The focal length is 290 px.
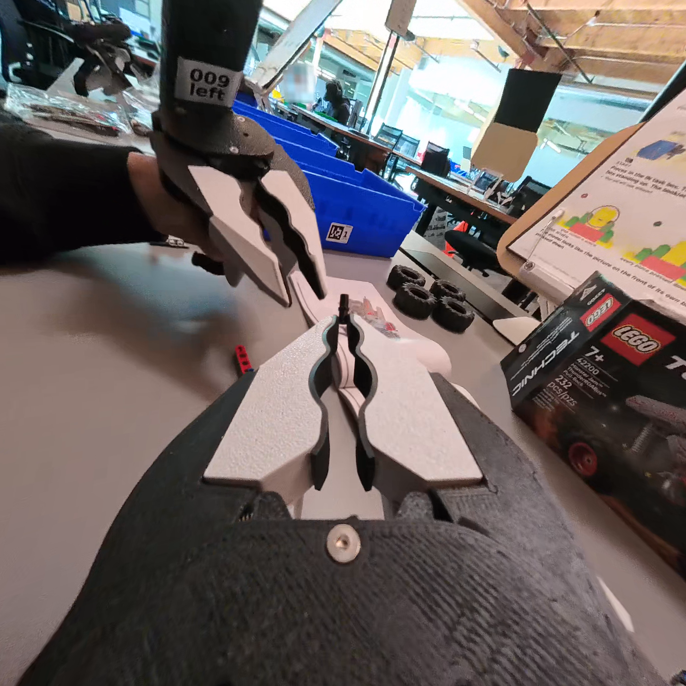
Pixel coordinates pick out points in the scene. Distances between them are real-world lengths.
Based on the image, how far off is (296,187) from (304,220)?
3.3 centimetres

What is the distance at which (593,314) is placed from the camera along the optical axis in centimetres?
25.7

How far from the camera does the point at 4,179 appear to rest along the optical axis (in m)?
0.205

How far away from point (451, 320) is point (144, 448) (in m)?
0.355

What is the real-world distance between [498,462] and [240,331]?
228 millimetres

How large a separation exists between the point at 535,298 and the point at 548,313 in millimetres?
1265

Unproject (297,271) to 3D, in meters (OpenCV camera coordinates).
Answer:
(-0.058, -0.093, 0.372)

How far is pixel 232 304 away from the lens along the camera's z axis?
27.9 cm

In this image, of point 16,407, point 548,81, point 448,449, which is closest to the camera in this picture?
point 448,449

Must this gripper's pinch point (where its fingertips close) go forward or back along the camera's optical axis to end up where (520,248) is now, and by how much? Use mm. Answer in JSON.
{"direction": "forward", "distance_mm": 242}

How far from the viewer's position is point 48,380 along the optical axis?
167 mm

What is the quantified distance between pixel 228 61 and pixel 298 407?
0.222 metres

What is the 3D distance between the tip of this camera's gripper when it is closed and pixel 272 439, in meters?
0.091

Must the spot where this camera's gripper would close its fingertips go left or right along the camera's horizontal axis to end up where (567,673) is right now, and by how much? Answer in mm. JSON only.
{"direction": "right", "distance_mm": 29}

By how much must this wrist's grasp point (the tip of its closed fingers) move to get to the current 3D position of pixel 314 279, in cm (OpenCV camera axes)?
(-1.8, -2.5, 2.7)

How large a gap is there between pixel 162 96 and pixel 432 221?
2.801 meters

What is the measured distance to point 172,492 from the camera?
61 mm

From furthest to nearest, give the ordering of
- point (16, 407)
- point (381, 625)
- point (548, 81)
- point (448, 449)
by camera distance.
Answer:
point (548, 81), point (16, 407), point (448, 449), point (381, 625)

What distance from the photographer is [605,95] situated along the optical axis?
4.904 m

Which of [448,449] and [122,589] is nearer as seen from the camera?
[122,589]

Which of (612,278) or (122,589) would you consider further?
(612,278)

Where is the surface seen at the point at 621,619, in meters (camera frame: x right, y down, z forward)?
(0.168, 0.167, 0.174)

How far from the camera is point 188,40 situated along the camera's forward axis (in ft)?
0.522

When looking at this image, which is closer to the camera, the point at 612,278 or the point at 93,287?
the point at 93,287

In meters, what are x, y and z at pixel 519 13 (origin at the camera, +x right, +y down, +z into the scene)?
(2.975, -5.543, 4.845)

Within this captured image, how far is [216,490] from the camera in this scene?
61 millimetres

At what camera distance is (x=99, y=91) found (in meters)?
0.713
